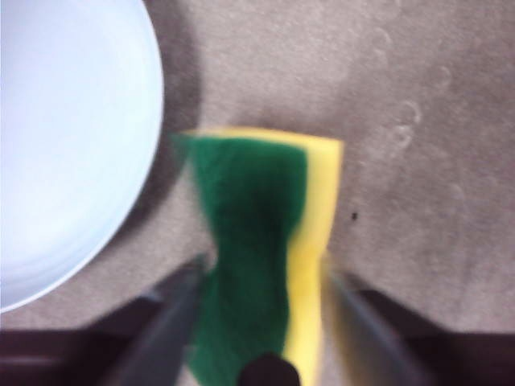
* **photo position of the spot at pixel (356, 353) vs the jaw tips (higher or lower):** lower
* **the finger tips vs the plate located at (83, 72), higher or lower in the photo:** lower
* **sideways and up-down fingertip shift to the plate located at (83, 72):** left by 91 millimeters; up by 62 millimeters
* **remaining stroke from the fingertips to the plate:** 79 millimeters
